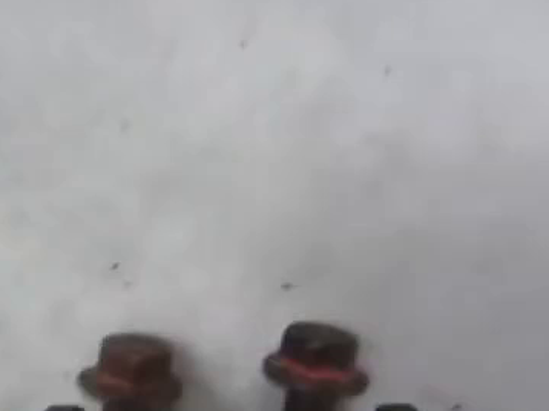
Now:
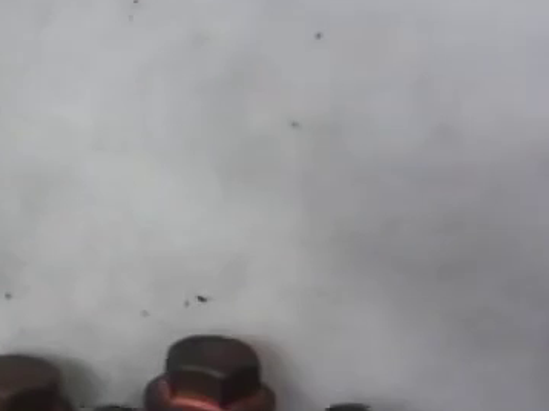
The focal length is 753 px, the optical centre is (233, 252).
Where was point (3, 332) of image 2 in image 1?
[121, 314]
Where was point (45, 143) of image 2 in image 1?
[162, 156]
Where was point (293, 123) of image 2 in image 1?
[367, 141]
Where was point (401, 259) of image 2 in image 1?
[455, 253]
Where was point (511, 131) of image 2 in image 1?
[543, 148]
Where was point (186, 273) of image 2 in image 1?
[277, 265]
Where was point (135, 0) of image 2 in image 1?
[240, 43]
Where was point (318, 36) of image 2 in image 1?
[387, 72]
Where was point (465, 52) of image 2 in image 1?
[505, 86]
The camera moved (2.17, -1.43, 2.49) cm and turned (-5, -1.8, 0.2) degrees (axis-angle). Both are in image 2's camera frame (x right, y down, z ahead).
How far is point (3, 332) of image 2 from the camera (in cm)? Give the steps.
Same point in image 1: (121, 314)
Lens distortion: small
Without the rotation = (121, 314) rotated by (5, 1.8, -0.2) degrees = (146, 248)
Shift in x = 146 - 3 = 143 px
Pixels from centre = 146 - 233 = -87 px
Depth = (focal length * move right - pixels from centre * move ahead) / shift = (753 * 2.17 - (-87) * 2.49) / 143 = (1634.01 - (-216.63)) / 143 = 1850.64 / 143 = 12.9 cm
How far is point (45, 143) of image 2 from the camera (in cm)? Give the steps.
Same point in image 1: (162, 156)
Lens distortion: small
Without the rotation = (162, 156) rotated by (5, 1.8, -0.2) degrees = (184, 89)
Shift in x = 184 - 45 = 139 px
Pixels from centre = 184 - 233 = -49 px
Depth = (focal length * move right - pixels from centre * move ahead) / shift = (753 * 2.17 - (-49) * 2.49) / 139 = (1634.01 - (-122.01)) / 139 = 1756.02 / 139 = 12.6 cm
